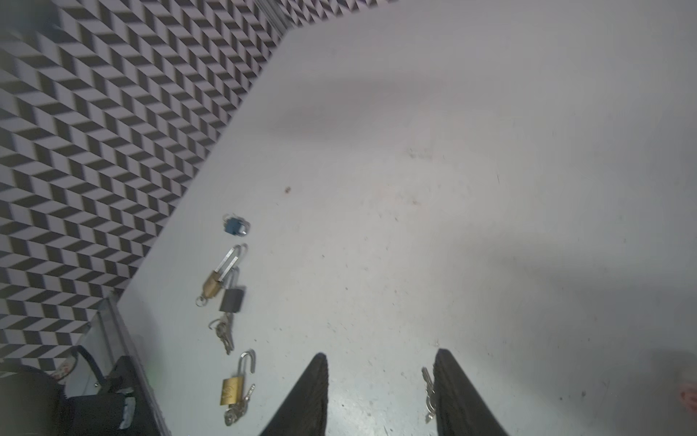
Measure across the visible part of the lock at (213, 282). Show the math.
True span ≈ 10.9 cm
Opposite edges: (198, 305), (240, 245)
Span in pixels = √((240 − 198)² + (305 − 245)²) = 73 px
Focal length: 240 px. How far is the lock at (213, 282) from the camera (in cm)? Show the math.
Distance from the camera = focal length × true span / span in pixels = 240 × 10.9 / 73 = 35.8 cm
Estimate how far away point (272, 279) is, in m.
0.318
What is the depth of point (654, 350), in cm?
14.5
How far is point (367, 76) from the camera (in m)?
0.388
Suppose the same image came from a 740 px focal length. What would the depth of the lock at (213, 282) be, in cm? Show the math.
Distance from the camera = focal length × true span / span in pixels = 740 × 10.9 / 73 = 110.5 cm
